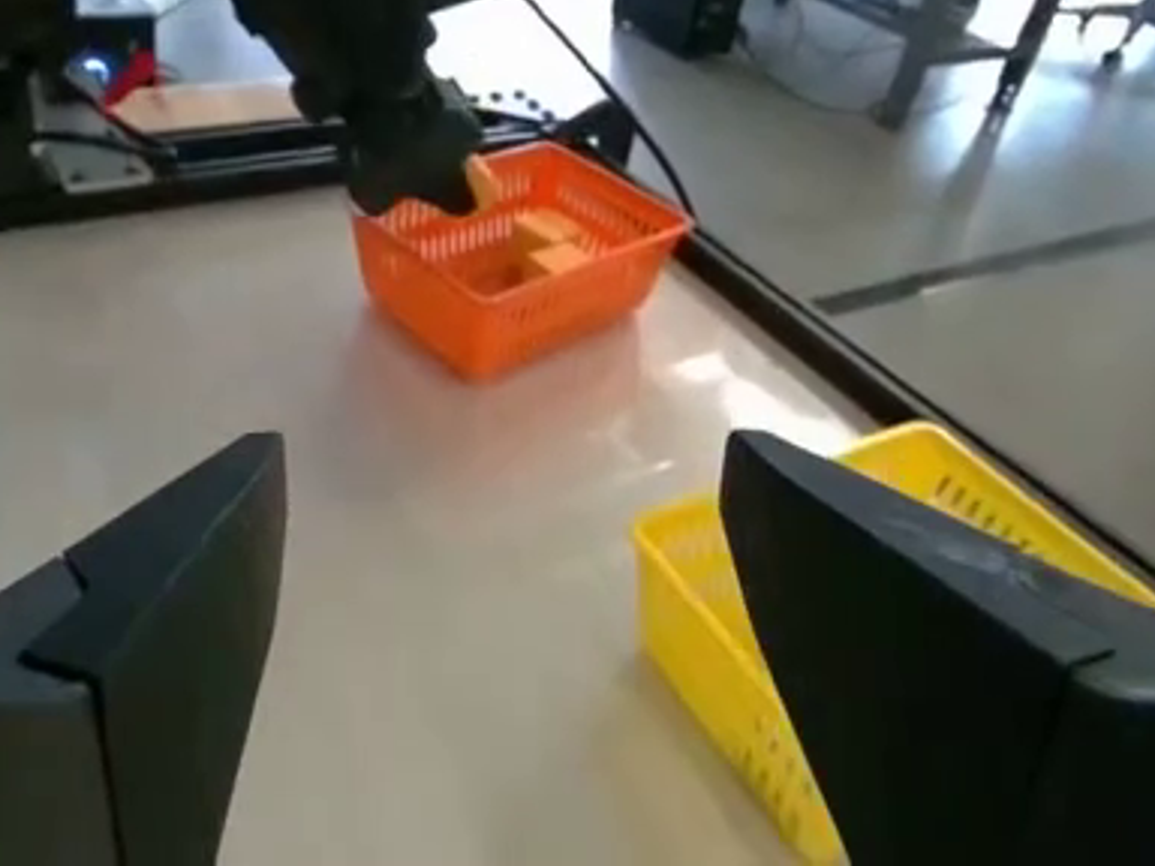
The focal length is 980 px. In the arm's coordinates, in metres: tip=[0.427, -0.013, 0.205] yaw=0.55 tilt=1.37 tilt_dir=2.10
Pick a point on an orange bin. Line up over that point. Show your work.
Orange bin: pixel (518, 251)
Going straight down, the gripper lands: below the image
Gap right in the image ≈ 0.050 m
Gap up in the image ≈ 0.397 m
Image right, in the arm's axes = (cos(yaw), sin(yaw)) = (cos(0.55), sin(0.55)) = (0.853, 0.523)
Image up, in the arm's axes = (-sin(yaw), cos(yaw)) = (-0.523, 0.853)
Move = gap right * image right + gap up * image up = 0.050 * (0.853, 0.523) + 0.397 * (-0.523, 0.853) = (-0.165, 0.365) m
New position = tip + move = (0.427, -0.013) + (-0.165, 0.365) = (0.262, 0.352) m
Distance to move = sqrt((-0.165)^2 + 0.365^2) = 0.401 m
Lined up before moving (within 0.02 m)? 0.401 >= 0.02, so no
